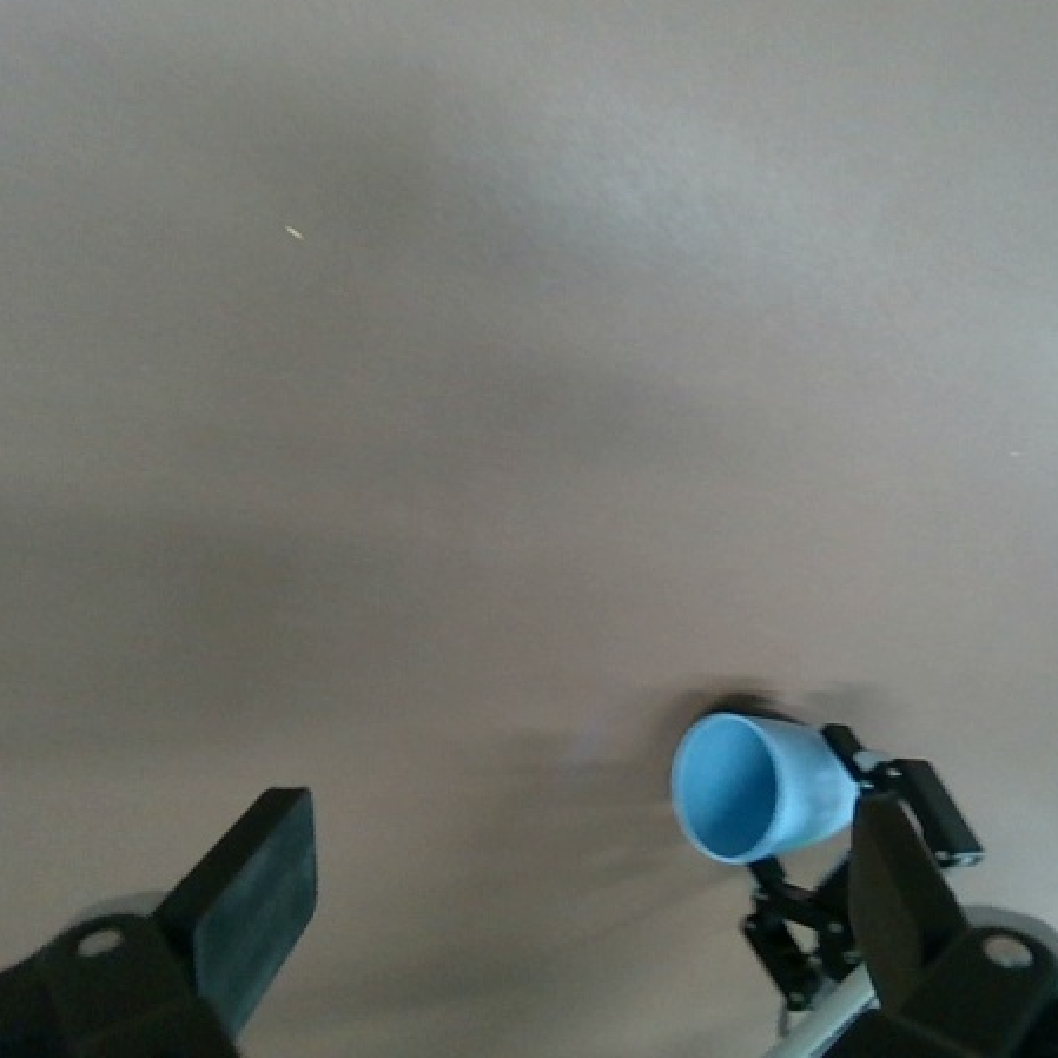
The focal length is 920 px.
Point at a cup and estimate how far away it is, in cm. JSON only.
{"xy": [755, 788], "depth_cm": 53.1}
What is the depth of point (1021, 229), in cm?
47.7
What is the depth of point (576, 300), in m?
0.376
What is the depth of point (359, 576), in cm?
38.5
